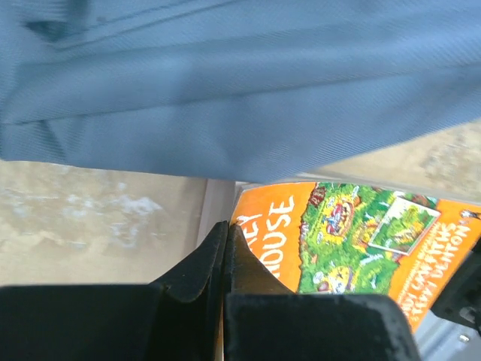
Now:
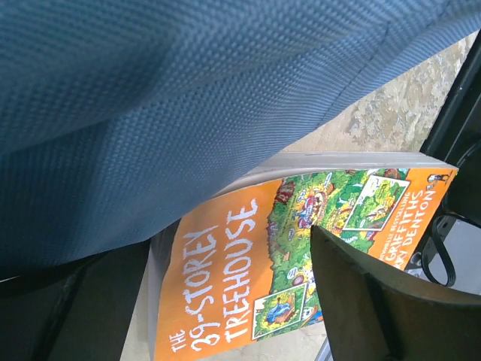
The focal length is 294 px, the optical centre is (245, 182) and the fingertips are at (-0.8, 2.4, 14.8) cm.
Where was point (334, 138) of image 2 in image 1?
[410, 168]
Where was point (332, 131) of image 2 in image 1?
[410, 162]
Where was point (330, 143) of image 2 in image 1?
[405, 171]
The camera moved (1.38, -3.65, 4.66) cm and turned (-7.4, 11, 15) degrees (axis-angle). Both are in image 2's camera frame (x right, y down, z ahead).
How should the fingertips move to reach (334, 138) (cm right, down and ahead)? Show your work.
In image 1: (410, 168)
Lens distortion: small
Without the rotation = (410, 168) rotated by (7.4, -11, -15) degrees = (332, 100)
Disparity in y = 100 - 138 = -38 px
Pixels from centre = 100 - 182 = -82 px
Depth = (focal length * move down - pixels from centre * move ahead) / disparity = (294 * (-3.65) - (-82) * 4.66) / (-38) = (-1073.1 - (-382.12)) / (-38) = -690.98 / (-38) = 18.2 cm
Right of the camera = (x - centre x) * depth / focal length = (334 - 245) * 18.2 / 294 = 5.5 cm
Down from the camera = (y - centre y) * depth / focal length = (138 - 182) * 18.2 / 294 = -2.7 cm
From the fingertips = (right, down, depth) - fingertips = (5.5, -2.7, 18.2) - (-0.8, 2.4, 14.8) = (6.3, -5.1, 3.4) cm
Would the fingertips close on that exact spot? no
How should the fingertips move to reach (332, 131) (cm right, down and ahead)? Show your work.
In image 1: (410, 162)
Lens distortion: small
Without the rotation = (410, 162) rotated by (7.4, -11, -15) degrees = (331, 94)
Disparity in y = 94 - 131 = -37 px
Pixels from centre = 94 - 182 = -88 px
Depth = (focal length * move down - pixels from centre * move ahead) / disparity = (294 * (-3.65) - (-88) * 4.66) / (-37) = (-1073.1 - (-410.08)) / (-37) = -663.02 / (-37) = 17.9 cm
Right of the camera = (x - centre x) * depth / focal length = (332 - 245) * 17.9 / 294 = 5.3 cm
Down from the camera = (y - centre y) * depth / focal length = (131 - 182) * 17.9 / 294 = -3.1 cm
From the fingertips = (right, down, depth) - fingertips = (5.3, -3.1, 17.9) - (-0.8, 2.4, 14.8) = (6.1, -5.5, 3.1) cm
Would the fingertips close on that exact spot? no
